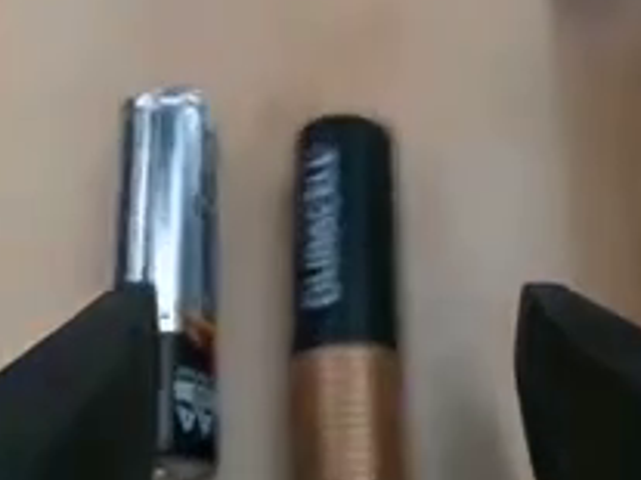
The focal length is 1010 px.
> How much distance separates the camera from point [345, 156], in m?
0.133 m.
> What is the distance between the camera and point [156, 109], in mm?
133 mm.
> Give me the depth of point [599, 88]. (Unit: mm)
151 mm.
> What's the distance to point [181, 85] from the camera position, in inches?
5.8 in.
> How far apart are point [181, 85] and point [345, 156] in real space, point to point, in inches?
1.2 in.
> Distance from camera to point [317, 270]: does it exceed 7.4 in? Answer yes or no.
No.
